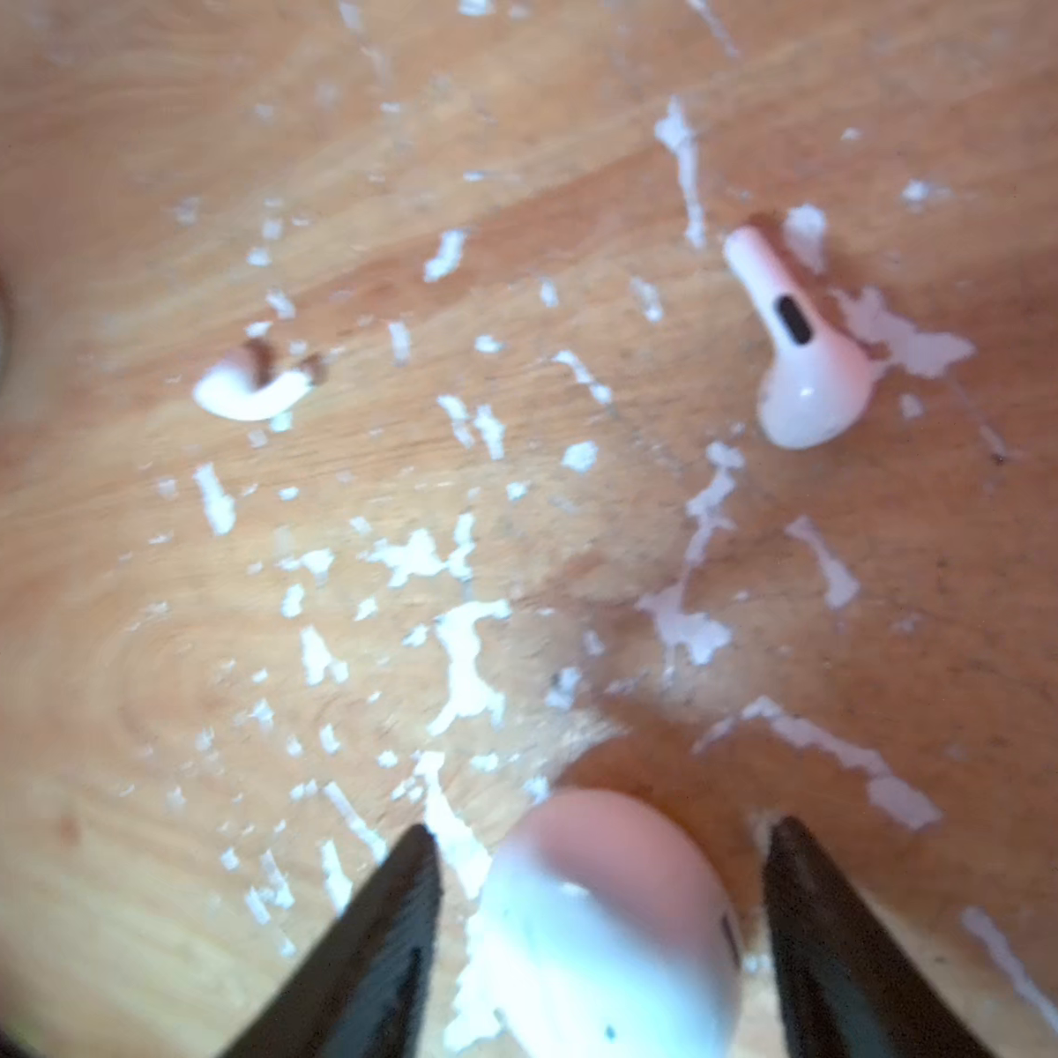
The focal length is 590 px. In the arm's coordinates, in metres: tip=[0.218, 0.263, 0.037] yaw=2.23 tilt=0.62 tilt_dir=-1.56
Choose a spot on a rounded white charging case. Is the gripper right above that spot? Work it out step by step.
Rounded white charging case: at (604, 924)
Going straight down, the gripper lands at: (631, 810)
Offset right in the picture ≈ 0.000 m
Offset up in the picture ≈ -0.013 m
Picture right, in the arm's axes = (cos(yaw), sin(yaw)) = (cos(2.23), sin(2.23)) = (-0.612, 0.790)
Picture up, in the arm's axes = (-sin(yaw), cos(yaw)) = (-0.790, -0.612)
Move = offset right × picture right + offset up × picture up = 0.000 × (-0.612, 0.790) + (-0.013) × (-0.790, -0.612) = (0.010, 0.008) m
Target = tip + move = (0.218, 0.263) + (0.010, 0.008) = (0.228, 0.271) m
Distance to move = √(0.010² + 0.008²) = 0.013 m
Lined up (within 0.02 m)? 0.013 < 0.02, so yes
